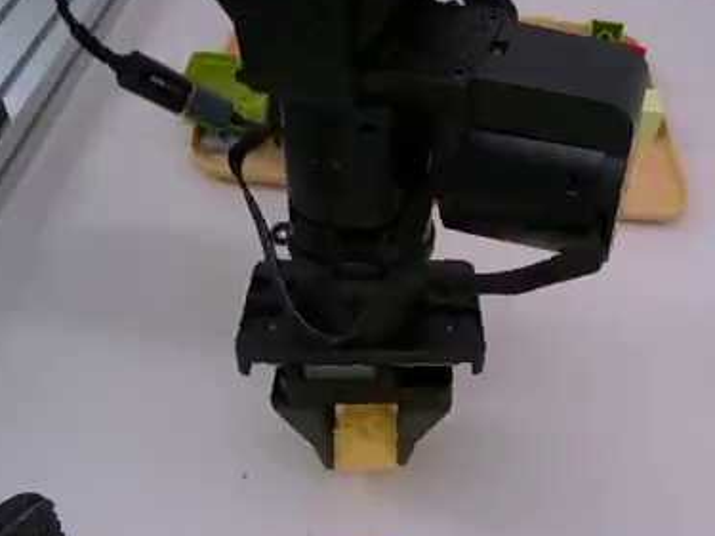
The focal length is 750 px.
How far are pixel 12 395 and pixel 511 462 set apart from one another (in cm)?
27.7

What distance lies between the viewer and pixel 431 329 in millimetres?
311

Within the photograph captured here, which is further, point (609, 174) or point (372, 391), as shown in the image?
point (372, 391)

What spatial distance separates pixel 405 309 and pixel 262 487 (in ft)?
0.497

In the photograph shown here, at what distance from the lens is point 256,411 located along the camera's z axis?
42.5cm

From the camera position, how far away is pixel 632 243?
53.1 cm

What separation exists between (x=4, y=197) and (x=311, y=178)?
1.117 feet

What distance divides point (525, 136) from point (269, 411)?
0.830 feet

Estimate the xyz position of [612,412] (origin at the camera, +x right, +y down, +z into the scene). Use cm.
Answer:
(15.1, 8.6, 43.3)

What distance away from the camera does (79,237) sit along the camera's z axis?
1.657 ft

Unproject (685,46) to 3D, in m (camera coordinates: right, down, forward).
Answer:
(0.330, -0.223, 0.724)

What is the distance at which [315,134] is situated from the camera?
0.250 m

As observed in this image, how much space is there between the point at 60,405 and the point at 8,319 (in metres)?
0.073

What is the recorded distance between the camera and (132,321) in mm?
462

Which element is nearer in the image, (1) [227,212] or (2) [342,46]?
(2) [342,46]

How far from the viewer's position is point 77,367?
1.438 ft

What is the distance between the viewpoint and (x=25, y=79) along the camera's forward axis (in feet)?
1.850

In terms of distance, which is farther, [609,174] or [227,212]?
[227,212]

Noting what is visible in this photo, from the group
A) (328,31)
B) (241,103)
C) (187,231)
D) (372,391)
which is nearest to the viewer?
(328,31)

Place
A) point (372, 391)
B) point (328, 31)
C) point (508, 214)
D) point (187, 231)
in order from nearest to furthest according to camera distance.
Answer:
point (328, 31) → point (508, 214) → point (372, 391) → point (187, 231)

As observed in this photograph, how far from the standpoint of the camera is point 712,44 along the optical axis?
0.731m

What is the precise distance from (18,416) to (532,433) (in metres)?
0.282

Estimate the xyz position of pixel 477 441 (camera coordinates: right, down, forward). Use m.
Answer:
(0.068, 0.097, 0.417)
